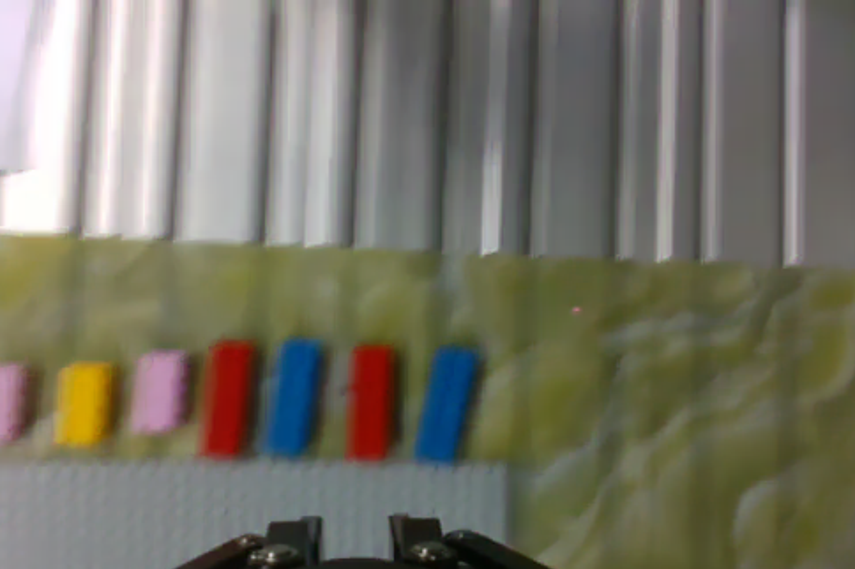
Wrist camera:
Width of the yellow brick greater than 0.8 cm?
yes
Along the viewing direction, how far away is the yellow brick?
31.7 cm or so.
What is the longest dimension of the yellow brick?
around 3.3 cm
